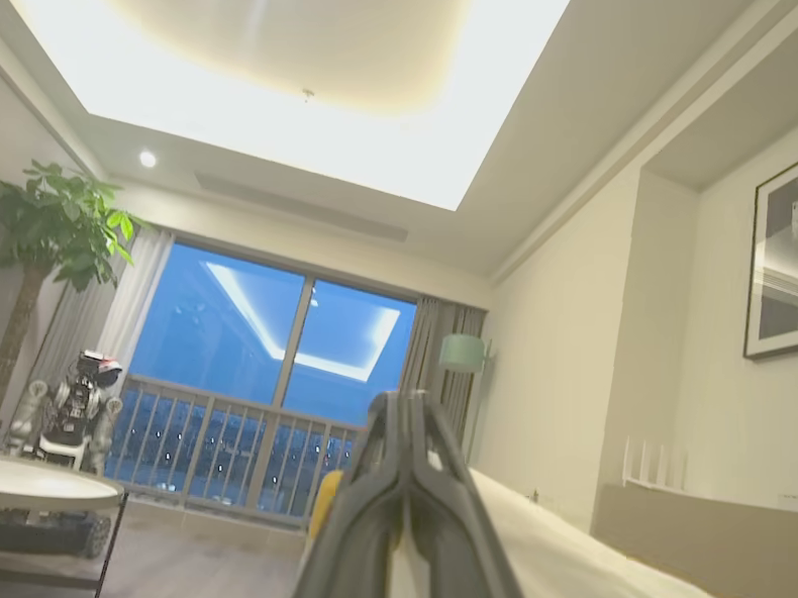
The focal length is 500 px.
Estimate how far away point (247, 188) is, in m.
3.282
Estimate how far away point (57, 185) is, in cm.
247.8
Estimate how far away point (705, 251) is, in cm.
183.8
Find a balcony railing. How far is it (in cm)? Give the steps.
Pixel: (213, 452)
Opposite edges: (218, 509), (243, 401)
Apparent size = sqrt((243 - 218)^2 + (509 - 401)^2) = 111 px
True size: about 68.8 cm
Distance = focal length * true size / apparent size = 500 * 68.8 / 111 = 309.9 cm
